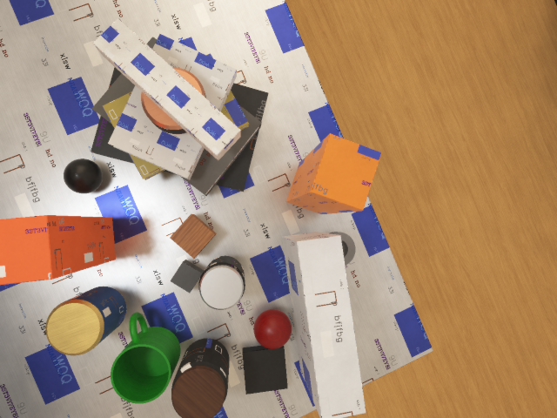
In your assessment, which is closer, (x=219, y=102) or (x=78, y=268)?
(x=78, y=268)

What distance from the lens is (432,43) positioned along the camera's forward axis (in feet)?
5.242

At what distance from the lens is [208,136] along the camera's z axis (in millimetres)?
466

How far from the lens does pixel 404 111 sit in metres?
1.574

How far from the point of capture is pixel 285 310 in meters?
0.636

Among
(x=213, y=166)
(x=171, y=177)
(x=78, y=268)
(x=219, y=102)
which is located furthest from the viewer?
(x=171, y=177)

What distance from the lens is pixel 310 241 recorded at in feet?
1.573

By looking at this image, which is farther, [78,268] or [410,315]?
[410,315]

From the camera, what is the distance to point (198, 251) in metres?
0.576

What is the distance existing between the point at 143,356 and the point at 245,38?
1.815 ft

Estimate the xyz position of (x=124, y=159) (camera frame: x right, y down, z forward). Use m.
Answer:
(-0.245, -0.078, 0.600)

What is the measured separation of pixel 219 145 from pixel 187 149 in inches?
3.53

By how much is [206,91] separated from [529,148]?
63.55 inches

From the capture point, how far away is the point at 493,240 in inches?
62.89

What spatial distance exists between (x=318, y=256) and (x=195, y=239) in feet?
0.667

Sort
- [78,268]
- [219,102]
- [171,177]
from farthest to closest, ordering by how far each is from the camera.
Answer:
1. [171,177]
2. [219,102]
3. [78,268]

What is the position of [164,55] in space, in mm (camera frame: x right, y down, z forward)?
(-162, -219, 538)

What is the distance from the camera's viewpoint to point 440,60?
1599 millimetres

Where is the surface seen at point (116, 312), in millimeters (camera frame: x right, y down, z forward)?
(-239, 152, 555)

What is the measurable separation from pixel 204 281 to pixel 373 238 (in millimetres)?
311

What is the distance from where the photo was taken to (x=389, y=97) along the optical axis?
156.9cm

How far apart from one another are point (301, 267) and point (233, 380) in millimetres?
274
